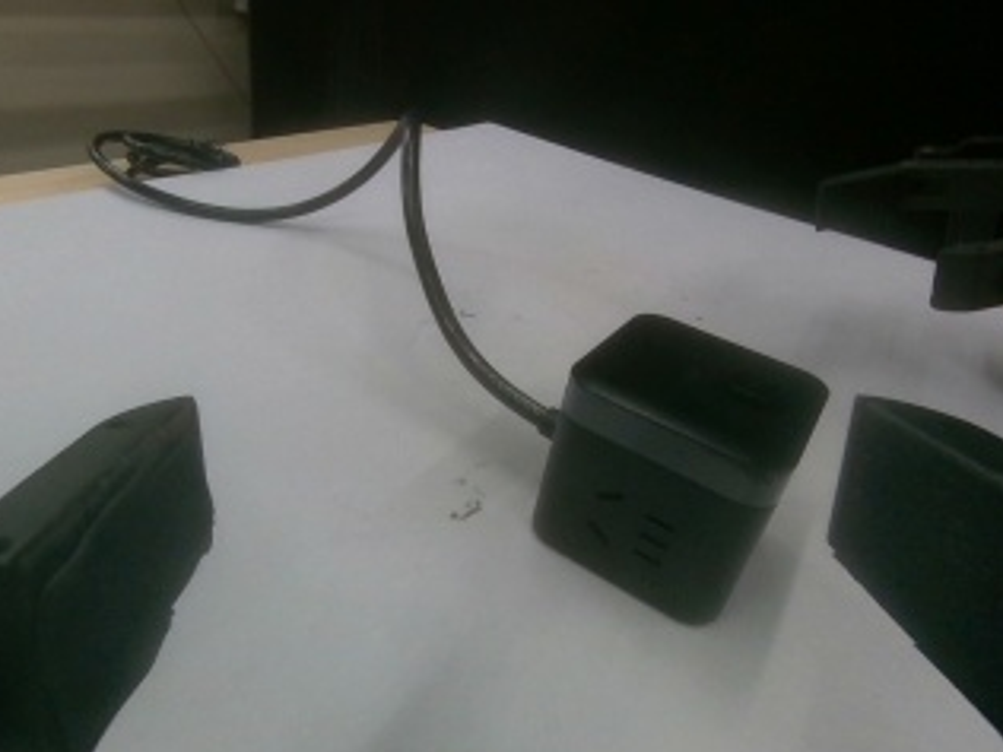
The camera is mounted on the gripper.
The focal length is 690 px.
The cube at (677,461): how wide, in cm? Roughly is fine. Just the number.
6
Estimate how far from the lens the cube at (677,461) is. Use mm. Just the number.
168
